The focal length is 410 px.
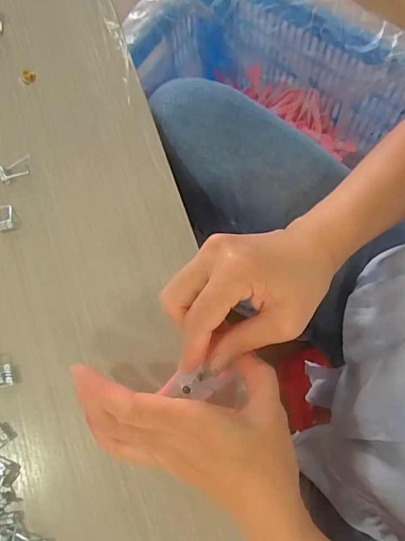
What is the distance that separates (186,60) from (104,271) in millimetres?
837

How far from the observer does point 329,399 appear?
48.3cm

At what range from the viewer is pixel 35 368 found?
29.9 centimetres

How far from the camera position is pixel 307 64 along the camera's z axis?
3.066 ft

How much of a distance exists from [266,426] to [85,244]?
200mm

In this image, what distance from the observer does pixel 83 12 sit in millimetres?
408

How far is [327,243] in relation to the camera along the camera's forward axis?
26.5 centimetres

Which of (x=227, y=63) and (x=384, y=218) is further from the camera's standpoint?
(x=227, y=63)

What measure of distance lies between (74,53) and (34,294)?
0.22 meters

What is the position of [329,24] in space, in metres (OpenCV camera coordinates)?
(0.242, -0.451, 0.851)

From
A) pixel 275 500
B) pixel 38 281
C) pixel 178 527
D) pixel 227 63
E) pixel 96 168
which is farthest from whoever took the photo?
pixel 227 63

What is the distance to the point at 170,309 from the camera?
244mm

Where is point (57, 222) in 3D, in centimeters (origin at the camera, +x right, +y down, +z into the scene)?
(-11.5, -3.5, 34.0)

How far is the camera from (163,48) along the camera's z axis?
899mm

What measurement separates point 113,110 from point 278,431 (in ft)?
0.96

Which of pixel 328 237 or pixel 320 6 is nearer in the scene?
pixel 328 237

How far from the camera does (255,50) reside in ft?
3.22

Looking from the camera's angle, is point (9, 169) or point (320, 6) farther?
point (320, 6)

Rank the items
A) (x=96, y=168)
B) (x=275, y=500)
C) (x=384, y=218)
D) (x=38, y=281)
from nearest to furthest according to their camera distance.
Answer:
(x=275, y=500), (x=384, y=218), (x=38, y=281), (x=96, y=168)

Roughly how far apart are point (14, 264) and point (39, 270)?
0.071ft

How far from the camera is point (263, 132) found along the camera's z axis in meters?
0.37

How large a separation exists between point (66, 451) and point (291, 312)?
18.7 centimetres

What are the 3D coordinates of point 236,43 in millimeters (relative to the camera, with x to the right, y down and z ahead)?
(78, -485, 990)
